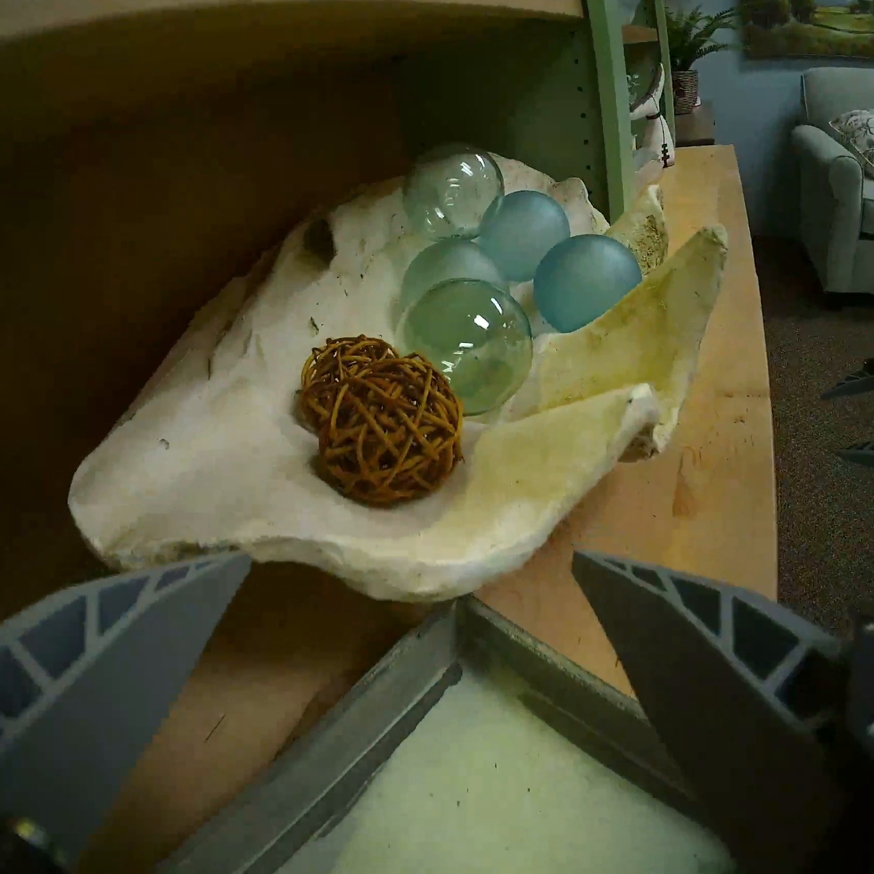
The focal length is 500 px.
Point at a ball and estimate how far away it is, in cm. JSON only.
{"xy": [589, 271], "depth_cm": 38.6}
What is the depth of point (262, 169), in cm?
48.4
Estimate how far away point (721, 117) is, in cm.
221.3
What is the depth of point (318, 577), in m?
0.372
